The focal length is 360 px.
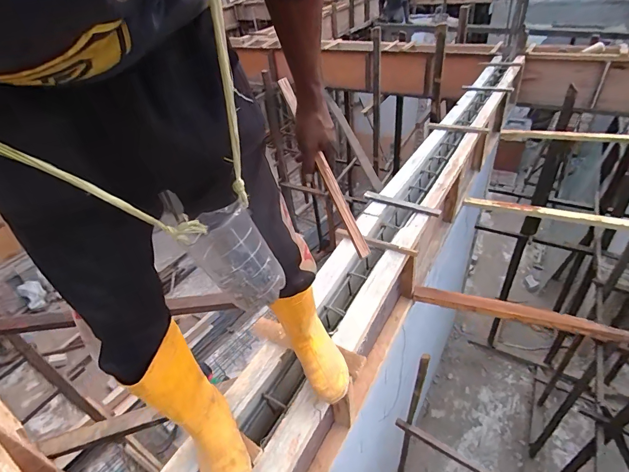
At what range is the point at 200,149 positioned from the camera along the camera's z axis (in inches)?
18.22

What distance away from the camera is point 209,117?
0.445 metres

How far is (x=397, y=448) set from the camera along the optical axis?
2.351 meters

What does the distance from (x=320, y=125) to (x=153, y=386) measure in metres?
0.494

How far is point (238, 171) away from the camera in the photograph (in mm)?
338

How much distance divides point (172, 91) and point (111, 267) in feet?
0.844

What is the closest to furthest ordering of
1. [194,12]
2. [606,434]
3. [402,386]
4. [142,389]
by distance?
1. [194,12]
2. [142,389]
3. [402,386]
4. [606,434]

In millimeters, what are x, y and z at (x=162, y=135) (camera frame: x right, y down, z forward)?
(-193, -128, 455)

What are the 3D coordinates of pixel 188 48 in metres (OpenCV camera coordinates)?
(-0.149, -0.221, 0.423)

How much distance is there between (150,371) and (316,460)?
27.65 inches

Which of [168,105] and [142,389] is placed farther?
[142,389]

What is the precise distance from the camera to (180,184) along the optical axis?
480mm

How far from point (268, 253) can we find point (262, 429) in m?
0.776

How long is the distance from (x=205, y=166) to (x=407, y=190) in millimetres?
1281

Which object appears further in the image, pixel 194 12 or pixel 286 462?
pixel 286 462

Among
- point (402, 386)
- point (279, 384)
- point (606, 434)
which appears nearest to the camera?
point (279, 384)

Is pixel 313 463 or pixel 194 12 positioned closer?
pixel 194 12

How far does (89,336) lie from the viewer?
56.5cm

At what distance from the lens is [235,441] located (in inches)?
30.28

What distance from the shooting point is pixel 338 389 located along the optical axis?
32.35 inches

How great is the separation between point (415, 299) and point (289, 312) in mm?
872

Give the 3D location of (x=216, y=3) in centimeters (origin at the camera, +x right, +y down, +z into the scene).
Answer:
(-7.3, -17.2, 26.5)

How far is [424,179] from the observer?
1776mm
